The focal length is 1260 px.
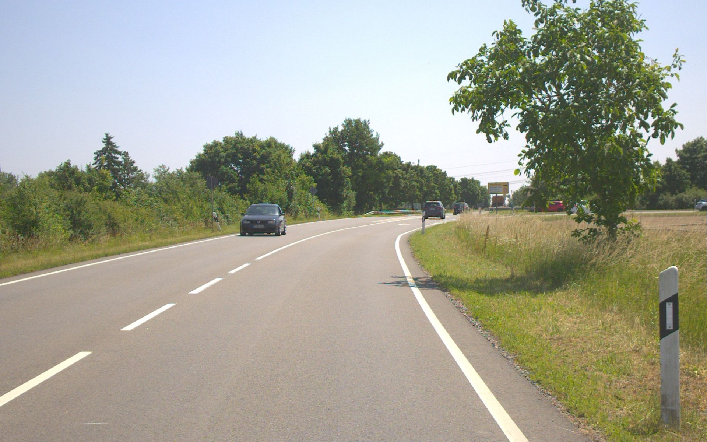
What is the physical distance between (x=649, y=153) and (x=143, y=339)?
40.2ft

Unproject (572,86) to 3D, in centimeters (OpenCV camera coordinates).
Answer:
(427, -250, 2436)

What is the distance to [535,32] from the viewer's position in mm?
24653

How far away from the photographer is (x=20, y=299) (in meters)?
18.8

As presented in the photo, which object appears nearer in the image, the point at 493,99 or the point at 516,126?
the point at 493,99

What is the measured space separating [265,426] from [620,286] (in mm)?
10502

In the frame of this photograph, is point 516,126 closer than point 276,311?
No

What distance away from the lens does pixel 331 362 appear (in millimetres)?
11802

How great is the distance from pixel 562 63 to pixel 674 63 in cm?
260

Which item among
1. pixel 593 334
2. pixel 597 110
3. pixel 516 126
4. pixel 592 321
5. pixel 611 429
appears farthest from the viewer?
pixel 516 126

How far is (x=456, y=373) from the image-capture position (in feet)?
36.6

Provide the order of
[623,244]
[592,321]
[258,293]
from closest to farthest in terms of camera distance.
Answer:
[592,321] < [258,293] < [623,244]

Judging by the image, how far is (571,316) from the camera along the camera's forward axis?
17561mm

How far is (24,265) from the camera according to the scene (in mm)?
27919

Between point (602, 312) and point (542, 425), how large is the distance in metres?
8.17

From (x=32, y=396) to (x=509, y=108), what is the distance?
1570 cm

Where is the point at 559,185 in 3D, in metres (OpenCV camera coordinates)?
(4.28, -0.64, 25.93)

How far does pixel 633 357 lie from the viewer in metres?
12.4

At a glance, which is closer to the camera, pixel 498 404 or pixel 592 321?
pixel 498 404

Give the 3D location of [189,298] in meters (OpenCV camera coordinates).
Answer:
(-2.44, 1.23, 19.09)

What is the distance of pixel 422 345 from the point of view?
43.3 ft

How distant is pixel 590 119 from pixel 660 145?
190 cm

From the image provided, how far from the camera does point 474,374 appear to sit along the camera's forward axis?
36.3 ft
